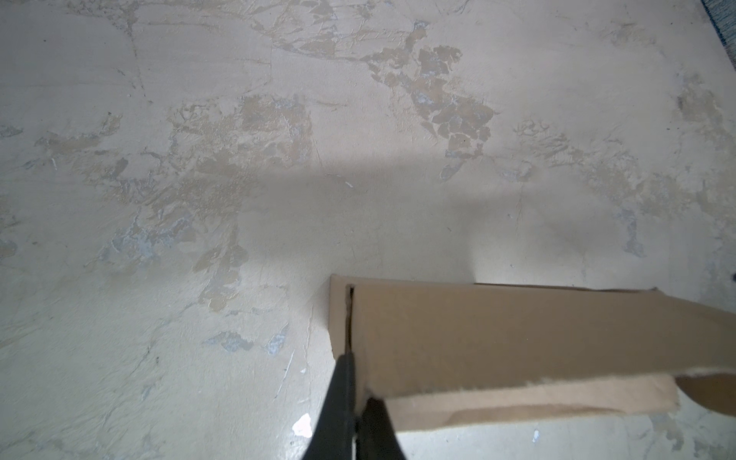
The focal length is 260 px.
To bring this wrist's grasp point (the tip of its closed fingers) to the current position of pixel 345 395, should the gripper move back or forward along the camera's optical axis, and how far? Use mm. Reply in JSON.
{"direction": "back", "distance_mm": 22}

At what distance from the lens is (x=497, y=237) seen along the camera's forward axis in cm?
28.9

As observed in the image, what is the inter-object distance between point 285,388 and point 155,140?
0.842 feet

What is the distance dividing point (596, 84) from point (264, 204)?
0.469 metres

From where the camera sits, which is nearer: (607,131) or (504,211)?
(504,211)

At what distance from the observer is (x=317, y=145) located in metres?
0.281

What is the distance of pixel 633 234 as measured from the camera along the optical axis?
31.7cm

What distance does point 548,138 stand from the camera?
0.328 m

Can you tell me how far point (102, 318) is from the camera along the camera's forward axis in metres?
0.221

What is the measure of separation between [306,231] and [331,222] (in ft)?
0.087

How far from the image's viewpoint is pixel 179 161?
10.11 inches

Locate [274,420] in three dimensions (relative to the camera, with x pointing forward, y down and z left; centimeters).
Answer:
(22.4, 16.1, 6.8)

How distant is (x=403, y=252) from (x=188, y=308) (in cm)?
20.9

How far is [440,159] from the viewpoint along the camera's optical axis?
0.980 ft

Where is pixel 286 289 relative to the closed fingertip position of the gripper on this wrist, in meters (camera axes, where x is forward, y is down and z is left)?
(0.153, 0.009, 0.063)

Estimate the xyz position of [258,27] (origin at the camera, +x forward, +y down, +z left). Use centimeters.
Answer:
(30.0, -21.2, 11.0)

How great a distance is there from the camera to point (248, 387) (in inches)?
8.91

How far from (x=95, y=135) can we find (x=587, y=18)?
0.649 meters

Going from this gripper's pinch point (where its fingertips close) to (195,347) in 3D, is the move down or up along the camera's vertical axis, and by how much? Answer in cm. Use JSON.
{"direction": "down", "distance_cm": 5.3}

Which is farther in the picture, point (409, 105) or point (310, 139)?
point (409, 105)

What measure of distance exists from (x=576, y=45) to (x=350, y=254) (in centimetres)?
43.3

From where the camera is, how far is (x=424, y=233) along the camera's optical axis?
0.912 ft

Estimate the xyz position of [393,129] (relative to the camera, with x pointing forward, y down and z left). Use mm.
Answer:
(298, -101, -47)

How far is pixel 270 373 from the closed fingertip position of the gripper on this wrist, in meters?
0.173

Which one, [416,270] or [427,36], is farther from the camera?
[427,36]

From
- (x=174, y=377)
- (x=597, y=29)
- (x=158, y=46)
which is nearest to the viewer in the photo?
(x=174, y=377)

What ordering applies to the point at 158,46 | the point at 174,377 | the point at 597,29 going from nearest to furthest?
the point at 174,377 → the point at 158,46 → the point at 597,29
